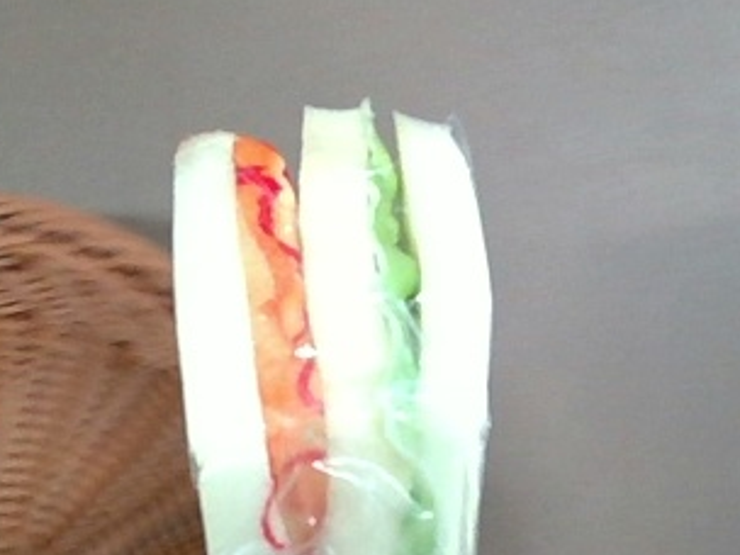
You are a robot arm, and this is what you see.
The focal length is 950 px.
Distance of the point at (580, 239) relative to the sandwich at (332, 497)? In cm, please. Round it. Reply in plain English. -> Around 21cm, point to point.
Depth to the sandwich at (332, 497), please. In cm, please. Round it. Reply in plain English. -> That's 13cm.
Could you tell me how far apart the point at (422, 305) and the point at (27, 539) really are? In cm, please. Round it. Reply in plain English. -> Around 22cm, point to point.
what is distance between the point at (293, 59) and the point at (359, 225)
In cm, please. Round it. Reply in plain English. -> About 19cm apart.
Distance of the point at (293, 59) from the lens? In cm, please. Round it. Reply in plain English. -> I'd say 33cm.
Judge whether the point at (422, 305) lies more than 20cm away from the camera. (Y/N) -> N
